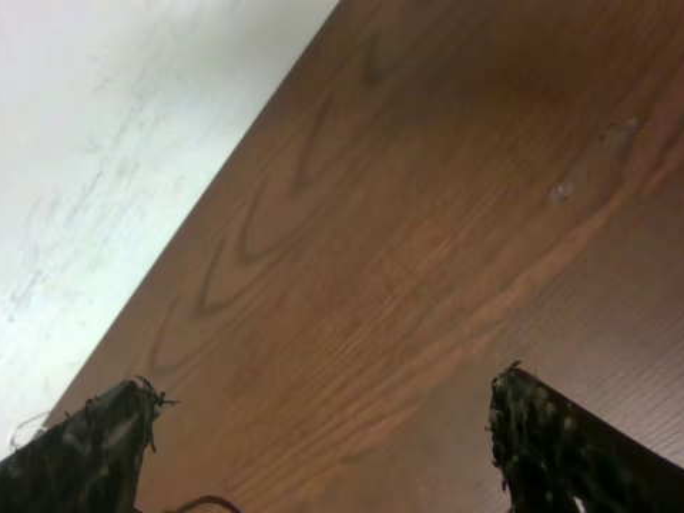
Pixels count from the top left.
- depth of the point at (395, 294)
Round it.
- approx. 0.44 m
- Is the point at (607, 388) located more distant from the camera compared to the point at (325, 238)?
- nope
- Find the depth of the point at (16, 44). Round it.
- approx. 0.33 m
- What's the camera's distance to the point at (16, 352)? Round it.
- approx. 0.55 m
